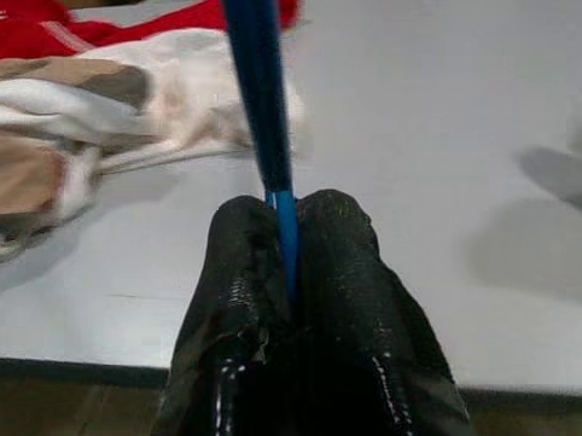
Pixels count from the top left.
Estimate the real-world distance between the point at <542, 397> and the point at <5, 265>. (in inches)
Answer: Approximately 10in.
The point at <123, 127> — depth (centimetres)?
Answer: It's about 31cm away.
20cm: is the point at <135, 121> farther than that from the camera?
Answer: yes
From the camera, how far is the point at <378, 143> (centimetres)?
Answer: About 34cm from the camera.
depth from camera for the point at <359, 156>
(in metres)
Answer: That's 0.32m.
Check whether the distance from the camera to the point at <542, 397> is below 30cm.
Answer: yes
